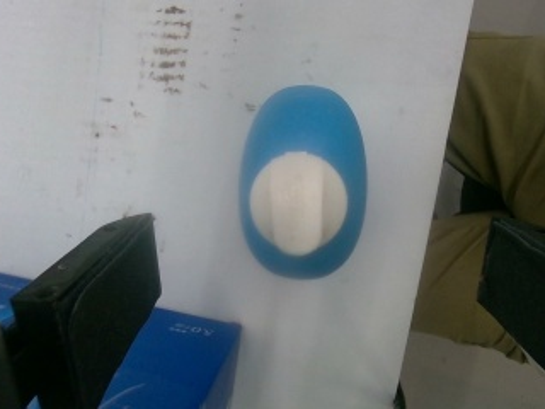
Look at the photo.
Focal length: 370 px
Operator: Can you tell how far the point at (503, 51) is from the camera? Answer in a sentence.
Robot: Along the camera's viewing axis, the point at (503, 51) is 39.8cm out.
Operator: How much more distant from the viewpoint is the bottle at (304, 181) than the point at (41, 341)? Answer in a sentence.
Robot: The additional distance from the camera to the bottle at (304, 181), beyond the point at (41, 341), is 5.5cm.
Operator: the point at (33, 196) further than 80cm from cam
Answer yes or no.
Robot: No.
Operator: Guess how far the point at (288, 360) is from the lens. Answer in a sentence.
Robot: The estimated depth of the point at (288, 360) from the camera is 32.2cm.
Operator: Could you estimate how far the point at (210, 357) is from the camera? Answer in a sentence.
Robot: From the lens, the point at (210, 357) is about 26.5cm away.
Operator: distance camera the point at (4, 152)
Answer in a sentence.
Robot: Along the camera's viewing axis, the point at (4, 152) is 33.8cm out.
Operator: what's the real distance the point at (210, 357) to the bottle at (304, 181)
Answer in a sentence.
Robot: The point at (210, 357) and the bottle at (304, 181) are 19.7cm apart.
